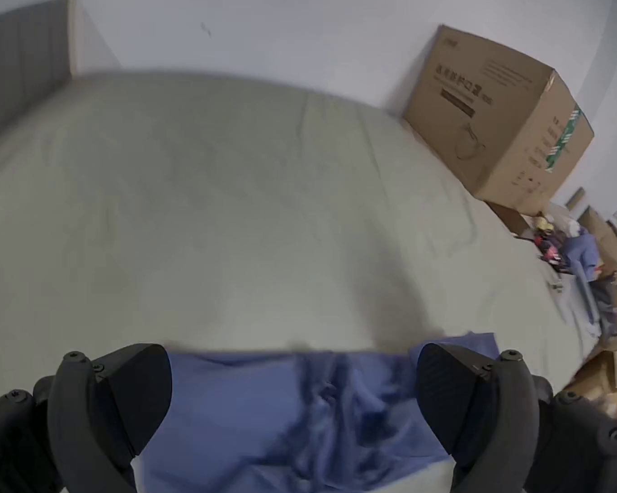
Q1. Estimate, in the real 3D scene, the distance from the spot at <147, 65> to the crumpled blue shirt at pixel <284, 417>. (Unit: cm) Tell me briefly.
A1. approx 116.9 cm

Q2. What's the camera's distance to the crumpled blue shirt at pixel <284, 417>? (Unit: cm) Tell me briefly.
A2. About 21.2 cm.

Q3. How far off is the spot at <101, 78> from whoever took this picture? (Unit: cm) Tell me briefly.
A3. 58.9 cm or so.

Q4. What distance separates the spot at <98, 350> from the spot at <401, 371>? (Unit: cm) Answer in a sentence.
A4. They're about 33.3 cm apart.

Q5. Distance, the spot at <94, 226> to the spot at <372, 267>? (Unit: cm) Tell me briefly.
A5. Roughly 41.3 cm in a straight line.

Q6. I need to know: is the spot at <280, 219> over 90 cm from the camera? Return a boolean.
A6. False

